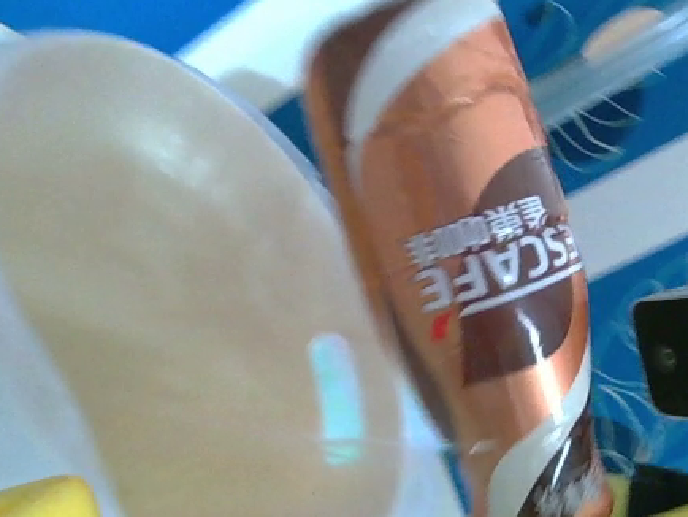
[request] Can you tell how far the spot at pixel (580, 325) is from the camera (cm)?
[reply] About 14 cm
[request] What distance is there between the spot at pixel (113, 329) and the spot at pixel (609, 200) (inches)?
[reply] About 23 in
